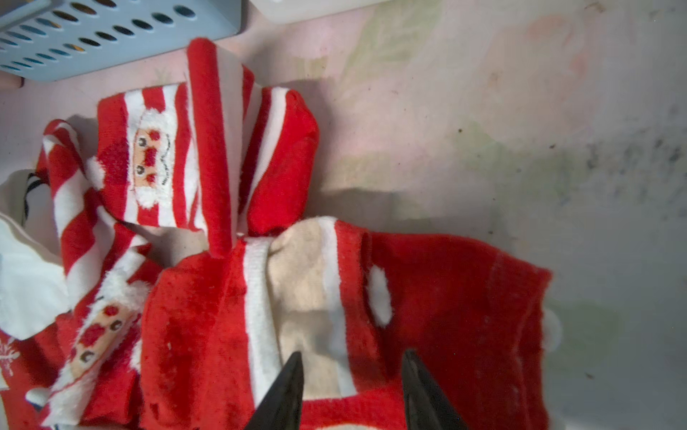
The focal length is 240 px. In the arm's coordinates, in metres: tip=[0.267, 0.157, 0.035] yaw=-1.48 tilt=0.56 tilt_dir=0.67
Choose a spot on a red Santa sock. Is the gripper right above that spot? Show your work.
Red Santa sock: at (208, 145)
Spot straight below the gripper: (351, 355)
Error right in the picture ≈ -0.056 m
Error up in the picture ≈ 0.079 m
Picture right, in the arm's axes = (cos(yaw), sin(yaw)) = (cos(-1.48), sin(-1.48)) = (0.091, -0.996)
Picture up, in the arm's axes = (-sin(yaw), cos(yaw)) = (0.996, 0.091)
Move = error right * picture right + error up * picture up = -0.056 * (0.091, -0.996) + 0.079 * (0.996, 0.091) = (0.074, 0.063) m
New position = tip + move = (0.267, 0.157) + (0.074, 0.063) = (0.341, 0.220) m
Distance to move = sqrt(0.074^2 + 0.063^2) = 0.097 m
Lined up (within 0.02 m)? 0.097 >= 0.02, so no
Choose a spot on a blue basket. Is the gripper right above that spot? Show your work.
Blue basket: at (63, 39)
Spot straight below the gripper: (351, 355)
Error right in the picture ≈ -0.161 m
Error up in the picture ≈ 0.142 m
Picture right, in the arm's axes = (cos(yaw), sin(yaw)) = (cos(-1.48), sin(-1.48)) = (0.091, -0.996)
Picture up, in the arm's axes = (-sin(yaw), cos(yaw)) = (0.996, 0.091)
Move = error right * picture right + error up * picture up = -0.161 * (0.091, -0.996) + 0.142 * (0.996, 0.091) = (0.127, 0.173) m
New position = tip + move = (0.267, 0.157) + (0.127, 0.173) = (0.394, 0.330) m
Distance to move = sqrt(0.127^2 + 0.173^2) = 0.215 m
Lined up (within 0.02 m)? 0.215 >= 0.02, so no
